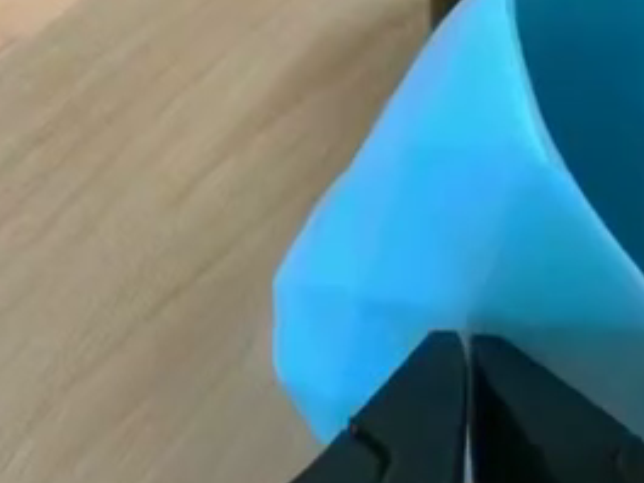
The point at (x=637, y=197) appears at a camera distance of 15.8cm.
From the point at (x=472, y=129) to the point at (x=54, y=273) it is 9.7cm.
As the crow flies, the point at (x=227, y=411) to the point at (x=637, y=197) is 9.6cm.
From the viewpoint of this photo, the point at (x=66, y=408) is 15.2cm away.
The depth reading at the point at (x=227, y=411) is 16.6cm.
